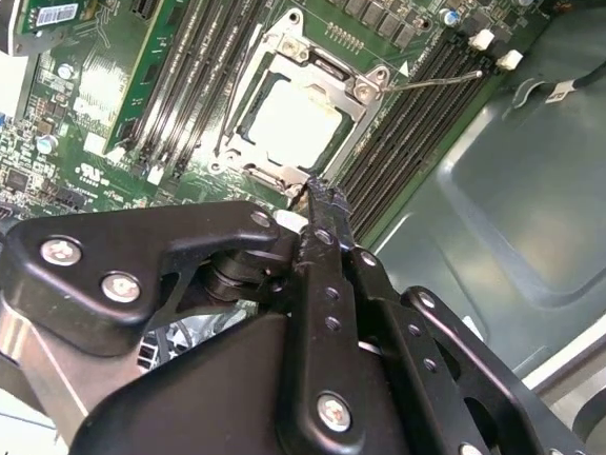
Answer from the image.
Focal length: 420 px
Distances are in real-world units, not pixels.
Pixel 257,234 and pixel 367,327 are 3.6 cm apart.
Pixel 552,258 and pixel 35,58 are 26.2 cm apart.
Pixel 328,278 and pixel 532,203 are 13.6 cm apart.
Comparing pixel 35,58 and pixel 367,327, the more distant object is pixel 35,58.
Looking through the camera, pixel 552,258 is about 16.9 cm away.
